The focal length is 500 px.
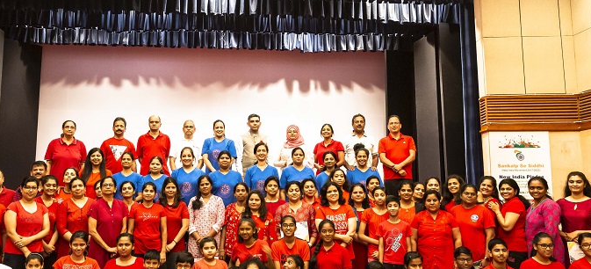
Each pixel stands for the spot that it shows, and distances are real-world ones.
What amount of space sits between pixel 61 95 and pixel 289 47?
170 inches

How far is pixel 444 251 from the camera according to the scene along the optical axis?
456cm

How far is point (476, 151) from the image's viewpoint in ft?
24.5

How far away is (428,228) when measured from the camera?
455 centimetres

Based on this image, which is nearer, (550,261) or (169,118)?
(550,261)

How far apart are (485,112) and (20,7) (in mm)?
7053

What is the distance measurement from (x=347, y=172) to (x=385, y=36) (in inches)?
162

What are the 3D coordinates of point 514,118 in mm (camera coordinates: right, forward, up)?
(3046, 7245, 219)

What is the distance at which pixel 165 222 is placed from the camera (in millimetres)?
4553

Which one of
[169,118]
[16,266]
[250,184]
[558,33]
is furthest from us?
[169,118]

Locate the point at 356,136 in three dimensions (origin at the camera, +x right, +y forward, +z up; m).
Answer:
(0.80, 6.69, -0.03)

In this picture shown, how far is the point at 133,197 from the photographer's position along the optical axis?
5.00m

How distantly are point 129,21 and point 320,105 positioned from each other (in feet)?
12.4

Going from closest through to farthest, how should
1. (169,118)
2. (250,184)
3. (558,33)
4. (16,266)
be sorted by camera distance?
(16,266)
(250,184)
(558,33)
(169,118)

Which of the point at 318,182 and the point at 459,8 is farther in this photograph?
the point at 459,8

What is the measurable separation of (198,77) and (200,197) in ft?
16.1

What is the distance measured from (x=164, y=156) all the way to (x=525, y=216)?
13.4 feet

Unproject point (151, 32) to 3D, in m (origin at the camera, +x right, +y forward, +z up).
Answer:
(-2.55, 8.65, 1.80)

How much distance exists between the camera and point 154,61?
9.30m

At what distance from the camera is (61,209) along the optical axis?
4.43 meters

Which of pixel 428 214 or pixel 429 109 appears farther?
pixel 429 109

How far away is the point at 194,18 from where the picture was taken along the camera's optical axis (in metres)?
8.37

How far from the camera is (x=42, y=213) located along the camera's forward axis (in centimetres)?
428
